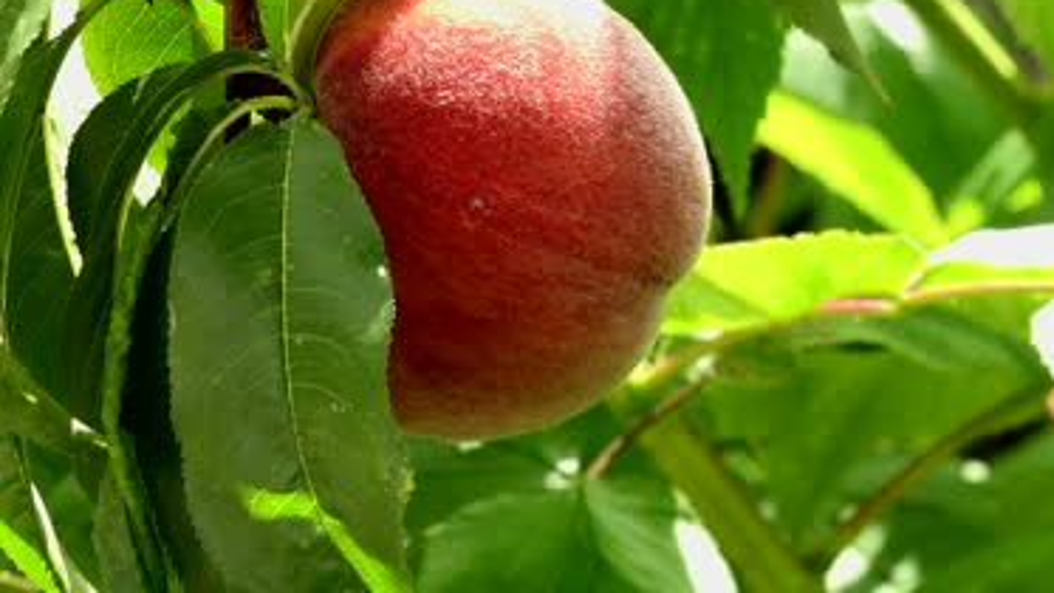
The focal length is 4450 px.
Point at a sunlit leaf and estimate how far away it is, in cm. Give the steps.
Position in the image: (786, 278)
Opposite edges: (668, 303), (919, 252)
Size in the image = √((919 − 668)² + (303 − 252)²) = 256 px
Real size ≈ 5.2 cm
Distance from the camera = focal length × real size / size in the image = 4450 × 5.2 / 256 = 90.4 cm
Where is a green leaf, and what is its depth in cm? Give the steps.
Position in the image: (117, 204)
Opposite edges: (69, 405), (165, 69)
Size in the image = √((165 − 69)² + (405 − 69)²) = 349 px
Real size ≈ 5.2 cm
Distance from the camera = focal length × real size / size in the image = 4450 × 5.2 / 349 = 66.3 cm
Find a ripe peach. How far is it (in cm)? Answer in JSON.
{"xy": [512, 187], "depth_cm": 64.8}
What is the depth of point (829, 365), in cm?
106.2
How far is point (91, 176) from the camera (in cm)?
66.0
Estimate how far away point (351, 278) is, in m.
0.62
